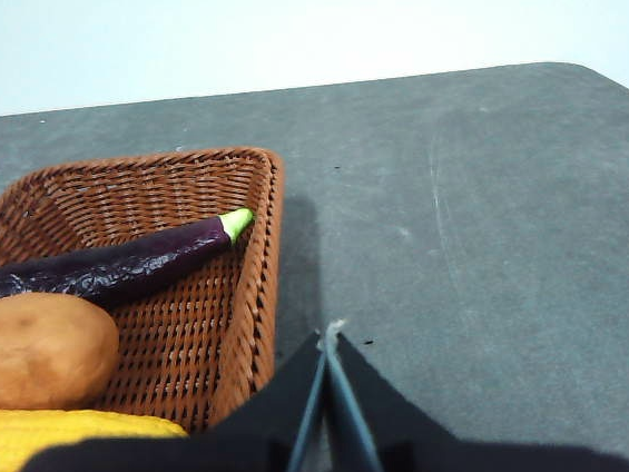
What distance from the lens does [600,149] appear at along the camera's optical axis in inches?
18.37

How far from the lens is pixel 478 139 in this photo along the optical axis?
514mm

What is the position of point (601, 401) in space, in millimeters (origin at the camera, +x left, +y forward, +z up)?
(-141, 242, -81)

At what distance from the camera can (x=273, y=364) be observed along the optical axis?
0.210 metres

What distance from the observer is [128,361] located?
28.4cm

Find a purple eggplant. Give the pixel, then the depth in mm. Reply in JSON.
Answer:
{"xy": [114, 267], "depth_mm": 300}

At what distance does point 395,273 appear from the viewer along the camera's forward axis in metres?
0.343

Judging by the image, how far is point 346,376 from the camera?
0.100 metres

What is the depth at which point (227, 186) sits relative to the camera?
37.4cm

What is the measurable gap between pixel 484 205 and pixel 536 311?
128 millimetres

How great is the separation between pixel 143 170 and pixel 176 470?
34.2 cm

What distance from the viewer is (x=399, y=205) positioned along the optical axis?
42.0cm

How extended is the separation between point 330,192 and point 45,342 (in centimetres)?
27.6

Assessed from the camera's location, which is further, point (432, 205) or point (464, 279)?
point (432, 205)

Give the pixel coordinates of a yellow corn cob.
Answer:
[46, 439]

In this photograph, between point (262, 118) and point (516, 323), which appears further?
point (262, 118)

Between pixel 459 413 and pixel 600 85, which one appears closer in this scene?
pixel 459 413

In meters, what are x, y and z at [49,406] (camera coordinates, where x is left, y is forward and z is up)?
(0.115, 0.222, -0.074)

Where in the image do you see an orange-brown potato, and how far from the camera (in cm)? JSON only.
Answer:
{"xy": [35, 348], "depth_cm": 22.0}

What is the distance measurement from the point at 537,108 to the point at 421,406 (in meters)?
0.447
